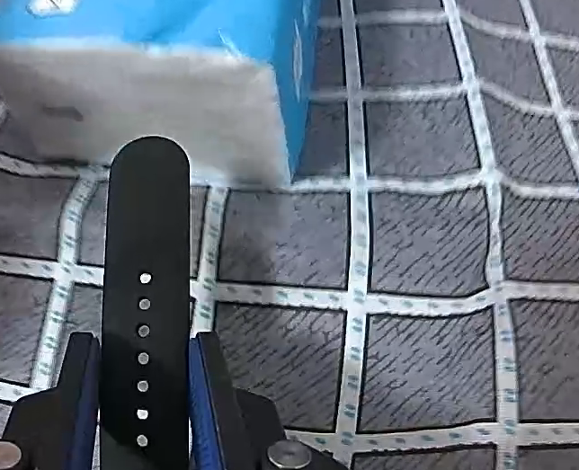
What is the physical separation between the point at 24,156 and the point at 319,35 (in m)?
0.12

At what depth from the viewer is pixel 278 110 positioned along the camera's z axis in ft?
0.46

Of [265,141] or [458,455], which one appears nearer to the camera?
[458,455]

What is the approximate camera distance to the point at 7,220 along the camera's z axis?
6.36 inches

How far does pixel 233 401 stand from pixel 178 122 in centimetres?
8.3

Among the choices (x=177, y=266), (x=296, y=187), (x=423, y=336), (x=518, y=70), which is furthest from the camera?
(x=518, y=70)

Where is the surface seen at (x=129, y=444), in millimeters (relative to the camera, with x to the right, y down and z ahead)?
(-32, 45, 108)

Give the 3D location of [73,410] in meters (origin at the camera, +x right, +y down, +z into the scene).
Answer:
(-0.036, 0.031, 0.087)

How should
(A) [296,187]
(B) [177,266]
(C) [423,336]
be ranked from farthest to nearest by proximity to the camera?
(A) [296,187] → (C) [423,336] → (B) [177,266]

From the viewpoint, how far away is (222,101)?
0.454 feet

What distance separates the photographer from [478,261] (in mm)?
153

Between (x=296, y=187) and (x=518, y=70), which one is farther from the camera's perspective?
(x=518, y=70)

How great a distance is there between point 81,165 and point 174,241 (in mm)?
67

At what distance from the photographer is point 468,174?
0.17 meters

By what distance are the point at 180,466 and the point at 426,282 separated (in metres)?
0.08

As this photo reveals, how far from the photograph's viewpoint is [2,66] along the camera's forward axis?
13.5 cm

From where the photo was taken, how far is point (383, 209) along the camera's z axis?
164mm

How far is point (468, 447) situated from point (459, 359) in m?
0.02

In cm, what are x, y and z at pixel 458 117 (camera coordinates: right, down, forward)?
(5.9, -3.8, 18.0)

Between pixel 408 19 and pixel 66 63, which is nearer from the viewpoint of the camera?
pixel 66 63

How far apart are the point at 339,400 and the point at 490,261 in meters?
0.06

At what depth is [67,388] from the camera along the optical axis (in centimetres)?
9.3

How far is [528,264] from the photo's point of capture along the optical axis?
5.94 inches
